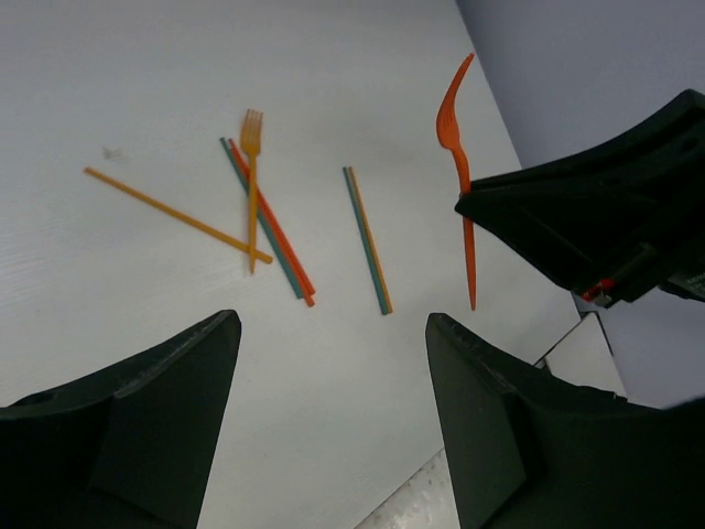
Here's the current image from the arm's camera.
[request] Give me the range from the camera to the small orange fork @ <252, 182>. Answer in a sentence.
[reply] The camera is separated from the small orange fork @ <252, 182> by 449 mm.
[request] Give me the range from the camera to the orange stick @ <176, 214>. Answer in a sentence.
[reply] The camera is separated from the orange stick @ <176, 214> by 407 mm.
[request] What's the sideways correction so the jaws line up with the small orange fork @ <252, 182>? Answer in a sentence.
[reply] With respect to the gripper tips, the lateral displacement of the small orange fork @ <252, 182> is 95 mm left.
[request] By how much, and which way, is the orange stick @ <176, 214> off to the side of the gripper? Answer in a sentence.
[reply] Taken left-right from the claw, the orange stick @ <176, 214> is located 158 mm left.
